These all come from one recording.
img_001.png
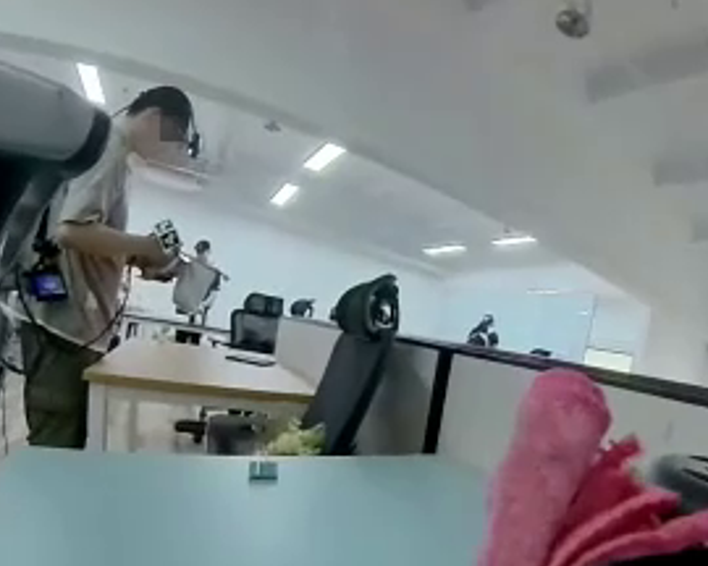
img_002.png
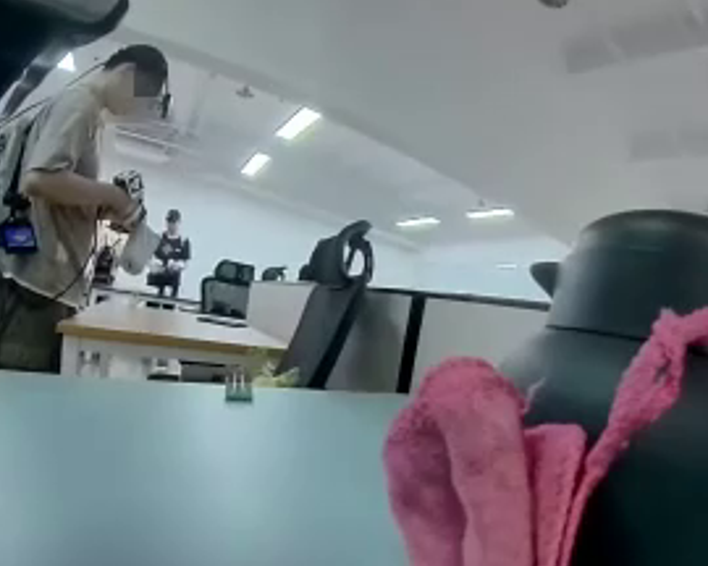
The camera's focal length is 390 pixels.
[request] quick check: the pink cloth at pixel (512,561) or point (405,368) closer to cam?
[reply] pink cloth at pixel (512,561)
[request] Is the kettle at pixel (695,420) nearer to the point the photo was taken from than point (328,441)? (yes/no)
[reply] yes
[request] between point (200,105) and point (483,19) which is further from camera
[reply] point (200,105)
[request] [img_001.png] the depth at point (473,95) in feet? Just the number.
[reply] 10.2
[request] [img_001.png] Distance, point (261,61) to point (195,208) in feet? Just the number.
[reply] 15.0
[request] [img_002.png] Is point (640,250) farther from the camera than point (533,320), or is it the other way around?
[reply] point (533,320)
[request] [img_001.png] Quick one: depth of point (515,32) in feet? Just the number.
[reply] 9.3
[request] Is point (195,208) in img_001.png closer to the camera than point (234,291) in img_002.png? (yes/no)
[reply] no
